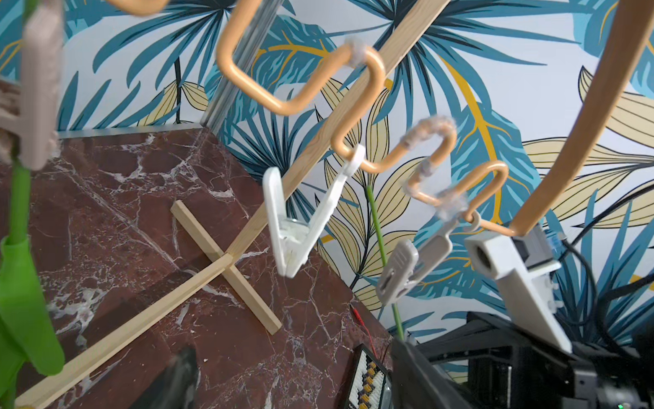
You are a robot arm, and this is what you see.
**Question:** The surface at x=199, y=70 — depth? Reply in plain English.
**Answer:** Around 0.614 metres.

**Question:** How far is the surface at x=253, y=277 away from the surface at x=238, y=303? Reply in plain English.
**Answer:** 0.062 metres or so.

**Question:** What's the distance from my viewpoint to the surface at x=404, y=308? Reply in plain English.
**Answer:** I'd say 0.735 metres.

**Question:** Given 0.3 metres, is the surface at x=253, y=277 nearer the camera than that?
**Answer:** Nope.

**Question:** what depth is the surface at x=229, y=360 at
Reply in plain English.
**Answer:** It's roughly 0.396 metres from the lens.

**Question:** The surface at x=133, y=286 is how far from the camera? Reply in plain English.
**Answer:** About 0.364 metres from the camera.

**Question:** What is the Euclidean distance between the surface at x=133, y=286 and the surface at x=404, y=308? Reply in plain English.
**Answer:** I'd say 0.602 metres.

**Question:** I'm wondering how far the surface at x=199, y=70 is from the surface at x=606, y=365. Reply in plain English.
**Answer:** roughly 0.741 metres

